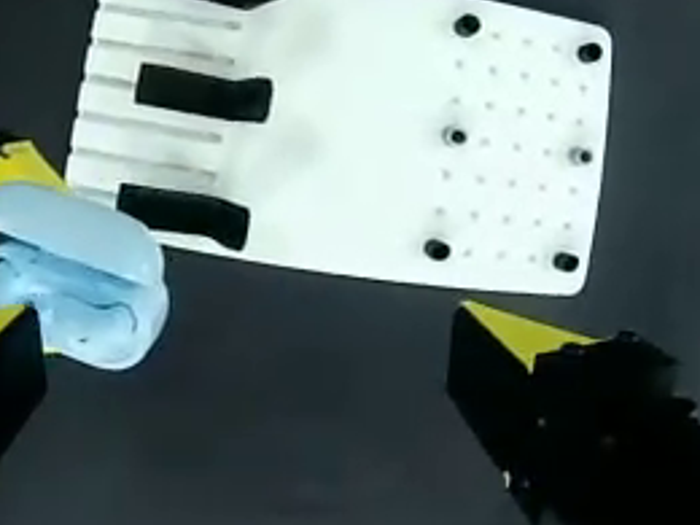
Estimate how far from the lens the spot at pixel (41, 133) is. That's 27.1 centimeters.
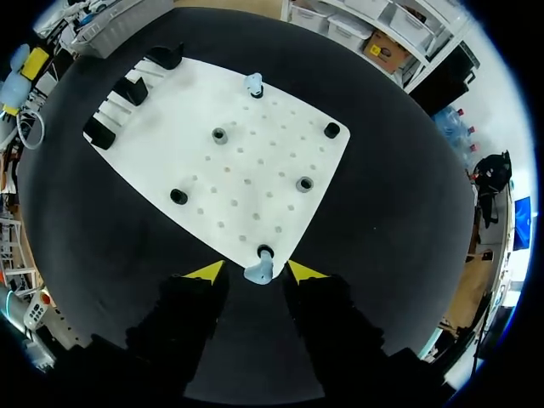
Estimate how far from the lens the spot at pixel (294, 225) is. That's 14.1 centimeters.
